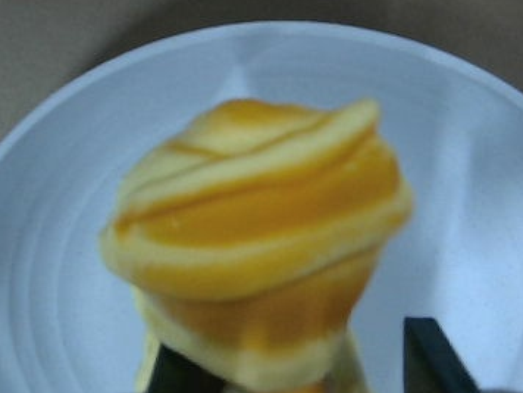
How does the arm need to move the fingertips, in the gripper frame, to reach the plate seen at (519, 250)?
a: right by 6.7 cm, up by 1.2 cm, forward by 4.1 cm
b: left by 6.7 cm, up by 1.2 cm, forward by 4.1 cm
-> a
